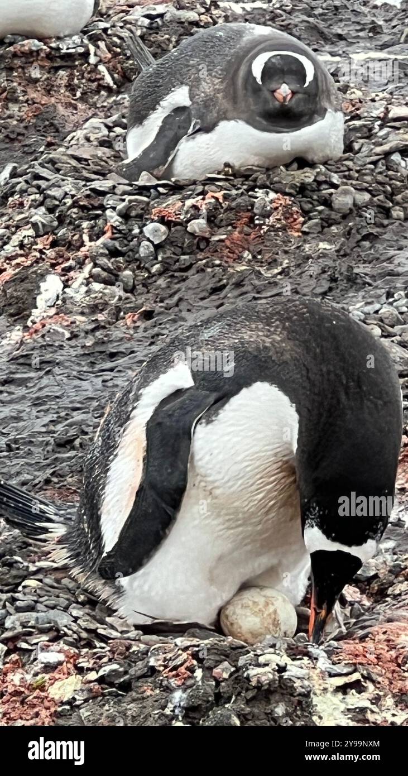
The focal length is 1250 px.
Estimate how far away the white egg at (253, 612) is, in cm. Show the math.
Edges: (219, 617), (297, 617)
Actual span: about 21.2 cm
Apparent span = 297 - 219 = 78 px
Depth = focal length * actual span / apparent span = 1250 * 21.2 / 78 = 339.7 cm
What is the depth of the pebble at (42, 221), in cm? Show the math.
Edges: (37, 208), (50, 233)
Actual span: about 13.7 cm
Apparent span = sqrt((50 - 37)^2 + (233 - 208)^2) = 28 px
Depth = focal length * actual span / apparent span = 1250 * 13.7 / 28 = 611.6 cm
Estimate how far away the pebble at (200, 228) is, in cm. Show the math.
Edges: (186, 228), (210, 228)
Actual span: about 11.0 cm
Apparent span = 210 - 186 = 24 px
Depth = focal length * actual span / apparent span = 1250 * 11.0 / 24 = 572.9 cm
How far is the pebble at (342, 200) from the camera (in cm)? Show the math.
Edges: (343, 185), (343, 214)
Actual span: about 14.1 cm
Apparent span = 214 - 185 = 29 px
Depth = focal length * actual span / apparent span = 1250 * 14.1 / 29 = 607.8 cm
